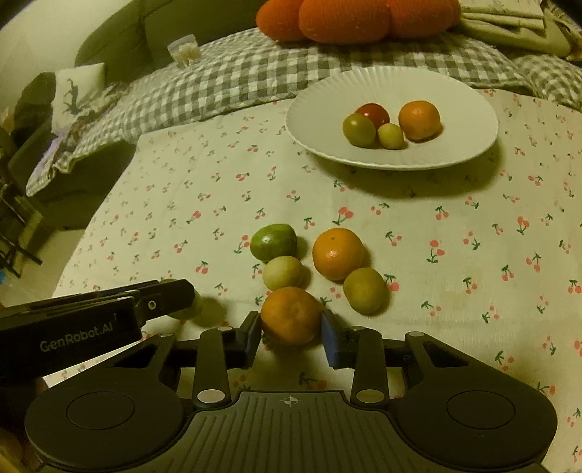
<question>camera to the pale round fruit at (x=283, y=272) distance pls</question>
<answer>17.4 cm</answer>
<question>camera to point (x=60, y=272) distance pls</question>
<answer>87.5 cm</answer>
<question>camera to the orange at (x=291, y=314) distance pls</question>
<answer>12.6 cm</answer>
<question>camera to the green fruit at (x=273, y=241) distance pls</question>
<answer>18.7 cm</answer>
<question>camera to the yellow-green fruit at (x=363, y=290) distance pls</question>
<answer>15.1 cm</answer>
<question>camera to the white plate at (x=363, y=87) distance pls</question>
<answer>27.6 cm</answer>
